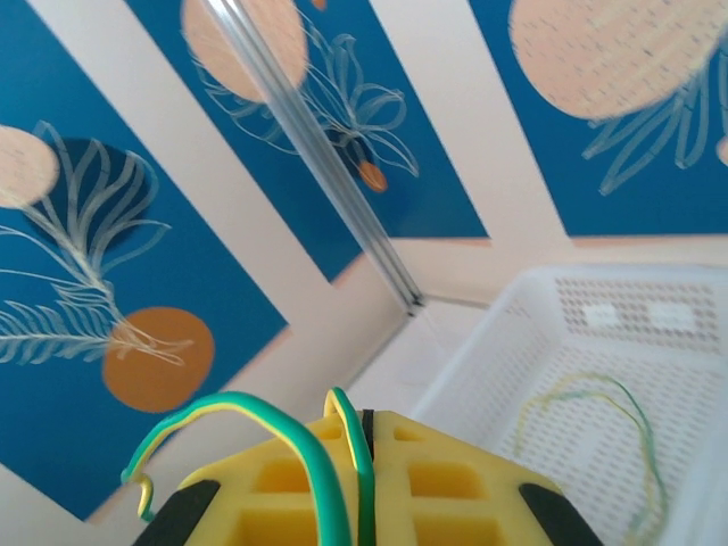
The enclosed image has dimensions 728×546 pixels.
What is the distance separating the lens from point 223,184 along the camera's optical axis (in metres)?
0.723

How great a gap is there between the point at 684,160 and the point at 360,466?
1.524 ft

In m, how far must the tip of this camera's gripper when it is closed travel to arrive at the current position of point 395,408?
0.602

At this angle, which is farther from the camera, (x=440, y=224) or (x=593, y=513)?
(x=440, y=224)

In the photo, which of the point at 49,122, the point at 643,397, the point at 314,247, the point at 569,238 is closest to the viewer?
the point at 643,397

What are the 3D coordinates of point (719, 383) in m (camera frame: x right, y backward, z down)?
(0.351, -0.435, 0.109)

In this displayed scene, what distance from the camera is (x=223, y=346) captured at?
0.733 metres

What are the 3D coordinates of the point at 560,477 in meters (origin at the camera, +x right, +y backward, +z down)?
(0.201, -0.448, 0.206)

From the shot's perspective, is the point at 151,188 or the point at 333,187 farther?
the point at 333,187

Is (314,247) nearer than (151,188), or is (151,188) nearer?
(151,188)

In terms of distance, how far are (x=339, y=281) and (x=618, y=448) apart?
0.533 metres

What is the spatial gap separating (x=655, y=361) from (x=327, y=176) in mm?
572

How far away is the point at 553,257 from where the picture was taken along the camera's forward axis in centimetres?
59.7

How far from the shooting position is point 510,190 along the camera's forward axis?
22.49 inches

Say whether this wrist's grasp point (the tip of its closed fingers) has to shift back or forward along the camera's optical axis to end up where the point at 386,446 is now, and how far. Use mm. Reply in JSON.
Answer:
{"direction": "back", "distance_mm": 19}

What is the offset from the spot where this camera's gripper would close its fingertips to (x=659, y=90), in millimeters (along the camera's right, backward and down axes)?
(254, -286, -190)

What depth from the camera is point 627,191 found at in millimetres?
461

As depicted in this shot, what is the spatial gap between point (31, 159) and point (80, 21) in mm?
203

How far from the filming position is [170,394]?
2.259 feet

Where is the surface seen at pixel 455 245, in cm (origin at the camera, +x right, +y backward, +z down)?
(15.2, -72.8, -4.5)

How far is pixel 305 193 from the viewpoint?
0.804 m

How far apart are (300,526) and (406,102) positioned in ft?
1.956

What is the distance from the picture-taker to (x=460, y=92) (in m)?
0.523

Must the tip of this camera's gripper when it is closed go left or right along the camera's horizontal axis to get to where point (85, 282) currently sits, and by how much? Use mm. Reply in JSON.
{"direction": "left", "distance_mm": 389}

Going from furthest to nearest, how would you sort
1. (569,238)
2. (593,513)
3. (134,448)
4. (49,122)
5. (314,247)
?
(314,247), (134,448), (49,122), (569,238), (593,513)

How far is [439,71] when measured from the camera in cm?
52.3

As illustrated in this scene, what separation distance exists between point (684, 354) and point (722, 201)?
16.8cm
